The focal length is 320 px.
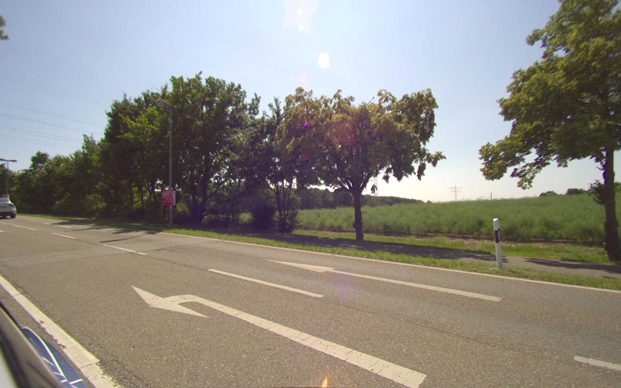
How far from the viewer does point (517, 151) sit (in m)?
10.7

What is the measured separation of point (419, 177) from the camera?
16.0 m

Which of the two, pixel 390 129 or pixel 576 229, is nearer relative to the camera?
pixel 390 129

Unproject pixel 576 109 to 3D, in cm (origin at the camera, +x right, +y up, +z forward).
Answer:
(727, 216, 866)

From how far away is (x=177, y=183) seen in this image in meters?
23.9

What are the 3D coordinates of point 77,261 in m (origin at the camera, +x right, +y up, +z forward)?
(-5.67, -1.65, 8.02)

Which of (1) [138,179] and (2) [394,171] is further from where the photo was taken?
(1) [138,179]

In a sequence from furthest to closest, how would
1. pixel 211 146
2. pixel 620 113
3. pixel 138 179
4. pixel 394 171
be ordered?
pixel 138 179 → pixel 211 146 → pixel 394 171 → pixel 620 113

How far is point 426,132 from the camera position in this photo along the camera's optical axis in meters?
14.9

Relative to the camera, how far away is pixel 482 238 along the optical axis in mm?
18273

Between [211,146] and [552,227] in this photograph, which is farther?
[211,146]

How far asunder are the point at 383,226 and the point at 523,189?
40.6ft

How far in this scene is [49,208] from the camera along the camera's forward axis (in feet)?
147

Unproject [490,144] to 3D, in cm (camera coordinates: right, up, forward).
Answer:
(644, 165, 1127)

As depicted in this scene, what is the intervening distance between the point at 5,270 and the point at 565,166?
1710 cm

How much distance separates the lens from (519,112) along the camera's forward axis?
31.4 feet

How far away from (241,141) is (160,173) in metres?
6.45

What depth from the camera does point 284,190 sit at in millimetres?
19734

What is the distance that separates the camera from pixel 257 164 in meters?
18.0

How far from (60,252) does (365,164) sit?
38.3ft

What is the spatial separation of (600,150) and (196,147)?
21.2 metres

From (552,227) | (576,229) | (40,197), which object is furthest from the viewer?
(40,197)

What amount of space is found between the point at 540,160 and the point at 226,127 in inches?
719
